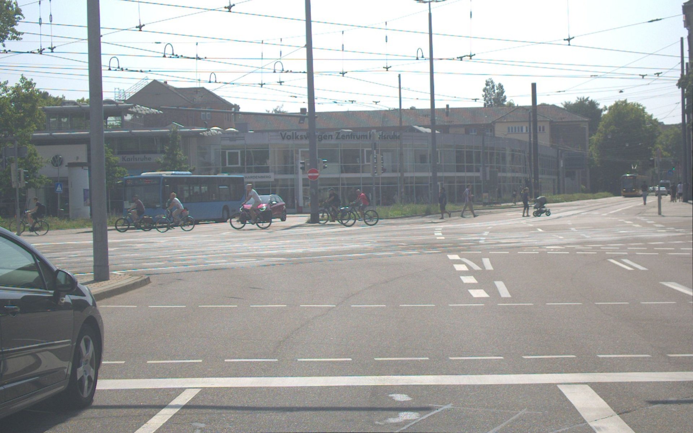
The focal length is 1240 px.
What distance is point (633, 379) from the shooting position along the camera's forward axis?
10300 millimetres

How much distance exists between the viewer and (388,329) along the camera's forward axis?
1414 centimetres

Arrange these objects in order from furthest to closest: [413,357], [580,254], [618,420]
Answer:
[580,254]
[413,357]
[618,420]

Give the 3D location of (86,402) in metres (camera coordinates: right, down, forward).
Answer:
(-1.82, 1.34, 8.73)

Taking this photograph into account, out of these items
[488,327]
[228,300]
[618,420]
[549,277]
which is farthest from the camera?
[549,277]

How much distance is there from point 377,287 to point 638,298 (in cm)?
448

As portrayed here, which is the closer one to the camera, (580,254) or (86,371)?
(86,371)

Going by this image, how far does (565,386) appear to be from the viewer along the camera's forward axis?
32.9 ft

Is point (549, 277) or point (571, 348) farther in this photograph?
point (549, 277)

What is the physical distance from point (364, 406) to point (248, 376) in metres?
1.70

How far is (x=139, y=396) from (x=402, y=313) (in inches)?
281

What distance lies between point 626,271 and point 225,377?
1528 centimetres

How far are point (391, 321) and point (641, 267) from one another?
1140 centimetres

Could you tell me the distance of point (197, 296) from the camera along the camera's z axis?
18908 millimetres

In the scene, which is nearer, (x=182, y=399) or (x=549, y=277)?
(x=182, y=399)

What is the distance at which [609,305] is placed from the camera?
1750 centimetres

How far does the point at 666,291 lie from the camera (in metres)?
19.8

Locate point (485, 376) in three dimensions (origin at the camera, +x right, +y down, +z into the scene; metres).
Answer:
(1.21, 1.40, 10.59)

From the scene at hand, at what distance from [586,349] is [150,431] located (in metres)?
5.58

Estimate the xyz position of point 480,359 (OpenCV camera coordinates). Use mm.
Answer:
(1282, 1371, 11595)

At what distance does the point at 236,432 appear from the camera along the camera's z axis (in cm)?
804

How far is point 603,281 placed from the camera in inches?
855

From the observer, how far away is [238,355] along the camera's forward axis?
11.8m
